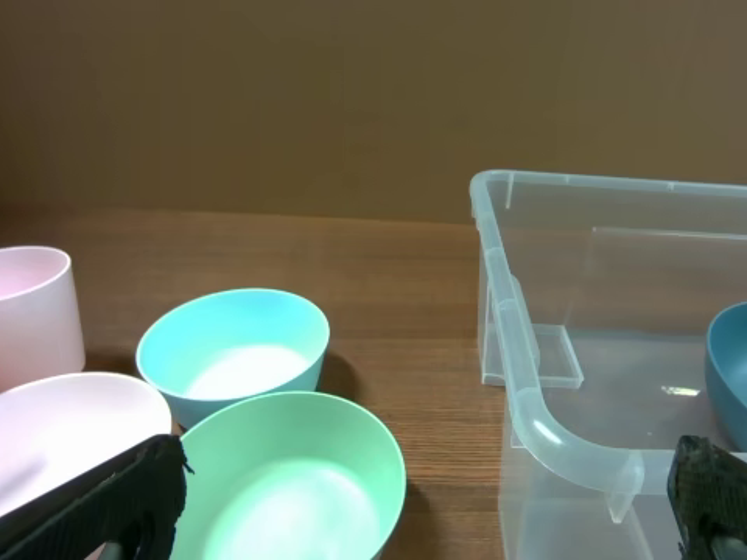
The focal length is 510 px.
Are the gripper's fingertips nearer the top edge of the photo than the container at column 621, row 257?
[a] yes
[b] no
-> [b] no
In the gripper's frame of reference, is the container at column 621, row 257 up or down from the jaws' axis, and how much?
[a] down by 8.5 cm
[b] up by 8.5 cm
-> [a] down by 8.5 cm
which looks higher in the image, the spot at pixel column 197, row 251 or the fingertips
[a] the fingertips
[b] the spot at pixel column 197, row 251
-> [b] the spot at pixel column 197, row 251
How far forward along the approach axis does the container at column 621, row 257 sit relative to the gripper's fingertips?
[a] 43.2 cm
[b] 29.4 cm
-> [b] 29.4 cm
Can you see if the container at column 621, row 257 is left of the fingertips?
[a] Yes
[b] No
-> [b] No
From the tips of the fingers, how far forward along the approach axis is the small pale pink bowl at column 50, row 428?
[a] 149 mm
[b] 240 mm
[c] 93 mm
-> [a] 149 mm
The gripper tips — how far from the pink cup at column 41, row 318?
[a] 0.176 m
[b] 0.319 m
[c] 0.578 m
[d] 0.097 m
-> [b] 0.319 m
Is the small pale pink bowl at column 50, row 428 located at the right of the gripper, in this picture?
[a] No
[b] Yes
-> [a] No
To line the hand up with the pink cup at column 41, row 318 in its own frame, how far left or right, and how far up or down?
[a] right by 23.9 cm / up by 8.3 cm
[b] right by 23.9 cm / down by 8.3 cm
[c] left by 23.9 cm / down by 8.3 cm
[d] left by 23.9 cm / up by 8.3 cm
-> [c] left by 23.9 cm / down by 8.3 cm
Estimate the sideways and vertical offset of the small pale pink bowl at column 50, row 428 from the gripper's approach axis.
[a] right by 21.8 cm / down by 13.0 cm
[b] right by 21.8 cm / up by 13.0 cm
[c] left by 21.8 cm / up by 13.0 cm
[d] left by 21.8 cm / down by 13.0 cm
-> [d] left by 21.8 cm / down by 13.0 cm
